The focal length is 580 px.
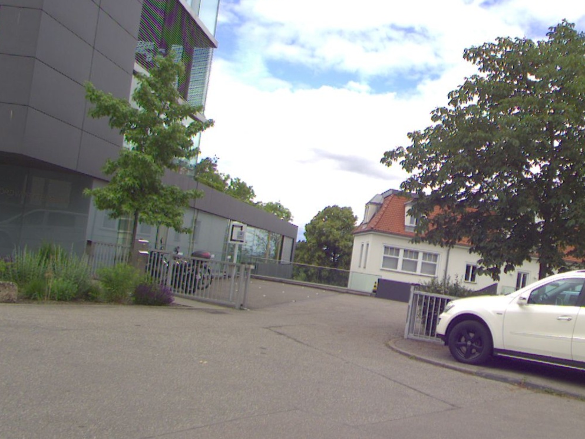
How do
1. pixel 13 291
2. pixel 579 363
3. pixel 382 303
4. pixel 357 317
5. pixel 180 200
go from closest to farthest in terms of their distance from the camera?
pixel 579 363 < pixel 13 291 < pixel 180 200 < pixel 357 317 < pixel 382 303

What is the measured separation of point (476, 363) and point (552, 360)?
122cm

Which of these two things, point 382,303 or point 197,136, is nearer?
point 197,136

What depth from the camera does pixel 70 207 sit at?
18046 mm

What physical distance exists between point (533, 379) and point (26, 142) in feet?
40.1

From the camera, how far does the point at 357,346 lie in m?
10.5

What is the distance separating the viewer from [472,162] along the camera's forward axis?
38.2 feet

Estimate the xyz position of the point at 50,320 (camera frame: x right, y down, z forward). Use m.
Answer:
(-3.47, 1.45, 9.21)

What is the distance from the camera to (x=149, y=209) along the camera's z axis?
13.2 m

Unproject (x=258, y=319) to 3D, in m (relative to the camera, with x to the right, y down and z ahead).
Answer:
(-0.71, 2.18, 13.35)

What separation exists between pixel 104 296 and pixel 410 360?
650 centimetres

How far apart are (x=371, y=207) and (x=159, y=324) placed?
110 feet

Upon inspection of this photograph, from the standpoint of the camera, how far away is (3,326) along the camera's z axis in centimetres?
822

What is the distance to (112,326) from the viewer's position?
30.7 ft

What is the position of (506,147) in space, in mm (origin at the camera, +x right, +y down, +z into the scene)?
(4203, -1379, 10975)

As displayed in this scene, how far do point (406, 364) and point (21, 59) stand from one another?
11.2 metres

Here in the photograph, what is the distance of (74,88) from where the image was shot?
16.3m

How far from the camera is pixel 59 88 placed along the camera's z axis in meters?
15.7

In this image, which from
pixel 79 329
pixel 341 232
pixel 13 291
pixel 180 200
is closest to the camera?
pixel 79 329

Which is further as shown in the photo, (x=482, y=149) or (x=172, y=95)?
(x=172, y=95)

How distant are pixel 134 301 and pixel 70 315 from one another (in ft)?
9.37

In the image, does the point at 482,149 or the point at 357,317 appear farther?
the point at 357,317

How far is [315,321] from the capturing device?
14.5 metres
